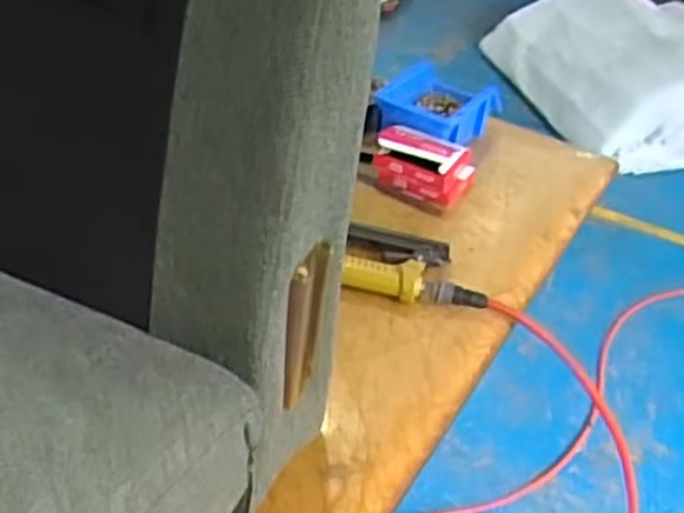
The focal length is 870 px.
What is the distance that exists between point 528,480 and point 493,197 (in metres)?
0.998

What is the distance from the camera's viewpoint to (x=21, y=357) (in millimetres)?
541

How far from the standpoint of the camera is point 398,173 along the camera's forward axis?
1.158 meters

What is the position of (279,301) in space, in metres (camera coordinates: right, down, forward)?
(-0.044, 0.032, 0.613)

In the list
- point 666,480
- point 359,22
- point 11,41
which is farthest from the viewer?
point 666,480

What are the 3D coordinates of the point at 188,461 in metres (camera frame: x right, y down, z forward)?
(-0.098, 0.131, 0.560)

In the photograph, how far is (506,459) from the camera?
1964mm

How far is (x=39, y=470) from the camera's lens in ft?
1.594

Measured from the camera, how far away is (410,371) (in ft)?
2.935

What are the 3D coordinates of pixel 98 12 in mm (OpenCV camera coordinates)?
(-281, -282, 1011)

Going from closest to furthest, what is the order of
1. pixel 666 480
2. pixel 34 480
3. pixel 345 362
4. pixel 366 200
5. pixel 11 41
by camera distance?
pixel 34 480 → pixel 345 362 → pixel 11 41 → pixel 366 200 → pixel 666 480

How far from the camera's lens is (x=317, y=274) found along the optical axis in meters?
0.673

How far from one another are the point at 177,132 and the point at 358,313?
16.49 inches

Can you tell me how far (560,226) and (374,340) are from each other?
1.171 ft

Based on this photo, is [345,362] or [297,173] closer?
[297,173]

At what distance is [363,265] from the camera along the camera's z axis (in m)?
0.976

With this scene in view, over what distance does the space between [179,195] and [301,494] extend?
12.13 inches

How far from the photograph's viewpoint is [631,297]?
7.925 ft

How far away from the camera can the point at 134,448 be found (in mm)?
529

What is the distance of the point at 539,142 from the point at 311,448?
662mm

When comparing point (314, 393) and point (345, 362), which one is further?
point (345, 362)

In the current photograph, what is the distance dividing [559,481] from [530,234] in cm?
97.6

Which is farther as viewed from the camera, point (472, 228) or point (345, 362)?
point (472, 228)
